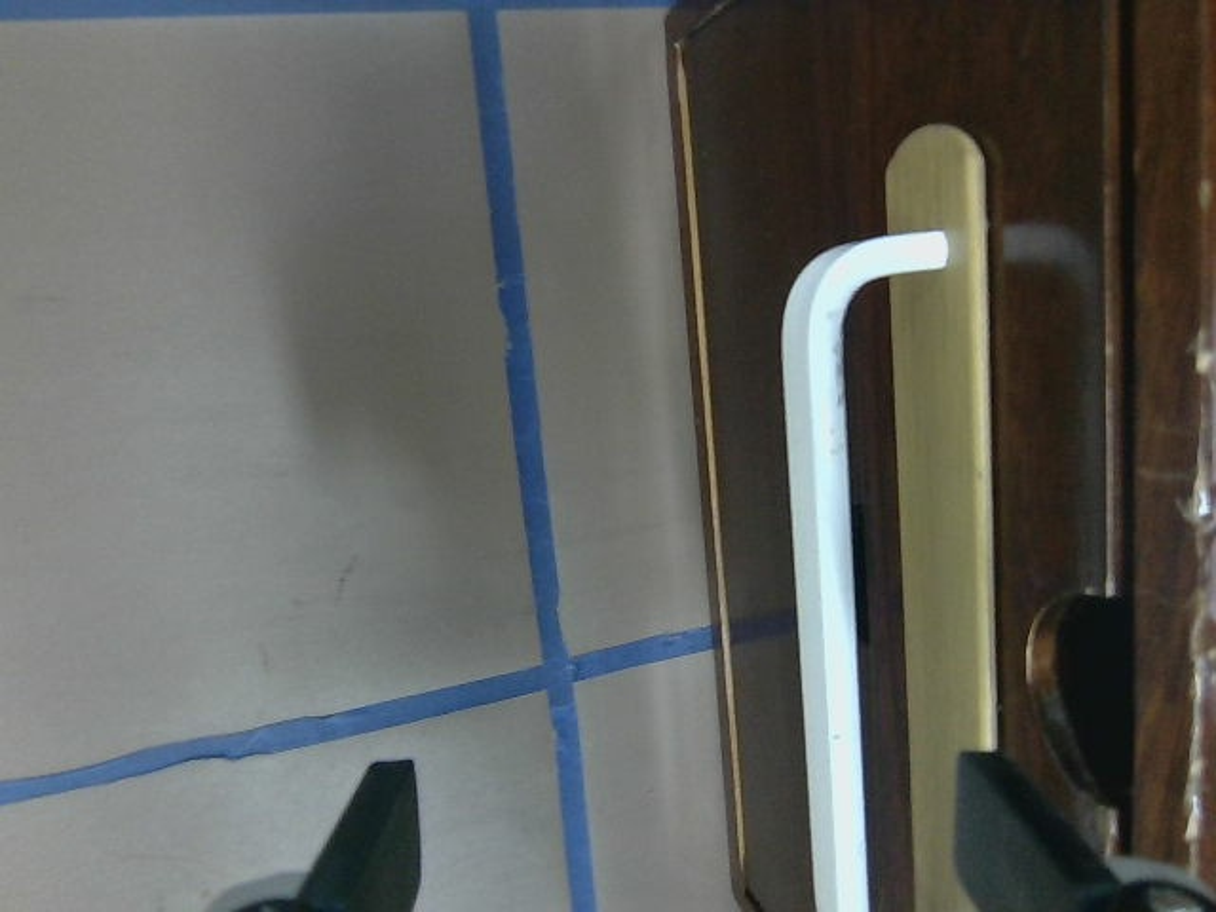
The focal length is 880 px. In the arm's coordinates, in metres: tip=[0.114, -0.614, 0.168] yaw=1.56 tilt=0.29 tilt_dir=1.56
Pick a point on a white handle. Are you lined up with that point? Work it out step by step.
White handle: pixel (821, 295)
Spot straight below the gripper: (517, 566)
Error right in the image ≈ 0.034 m
Error up in the image ≈ 0.087 m
Image right, in the arm's axes = (cos(yaw), sin(yaw)) = (cos(1.56), sin(1.56)) = (0.011, 1.000)
Image up, in the arm's axes = (-sin(yaw), cos(yaw)) = (-1.000, 0.011)
Move = error right × image right + error up × image up = 0.034 × (0.011, 1.000) + 0.087 × (-1.000, 0.011) = (-0.087, 0.035) m
Target = tip + move = (0.114, -0.614) + (-0.087, 0.035) = (0.027, -0.579) m
Length of the move = √((-0.087)² + 0.035²) = 0.094 m
Lined up (within 0.02 m)? 0.094 ≥ 0.02, so no
